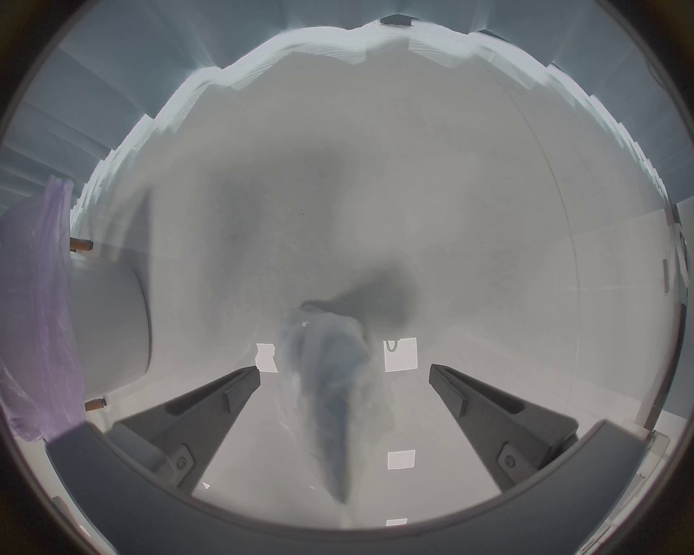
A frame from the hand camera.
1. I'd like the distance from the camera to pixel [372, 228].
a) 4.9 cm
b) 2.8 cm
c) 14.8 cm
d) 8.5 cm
c
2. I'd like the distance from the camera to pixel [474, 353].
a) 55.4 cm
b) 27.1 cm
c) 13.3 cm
c
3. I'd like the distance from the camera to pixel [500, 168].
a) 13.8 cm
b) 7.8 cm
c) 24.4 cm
a
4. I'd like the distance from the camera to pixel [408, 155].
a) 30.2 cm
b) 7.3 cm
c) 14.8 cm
c
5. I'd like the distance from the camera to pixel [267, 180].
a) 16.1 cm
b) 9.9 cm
a
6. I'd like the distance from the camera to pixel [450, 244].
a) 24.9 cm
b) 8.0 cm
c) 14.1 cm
c
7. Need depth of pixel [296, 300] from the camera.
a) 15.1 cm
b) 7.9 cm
a
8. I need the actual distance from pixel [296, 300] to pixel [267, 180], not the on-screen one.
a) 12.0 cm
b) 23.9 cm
a
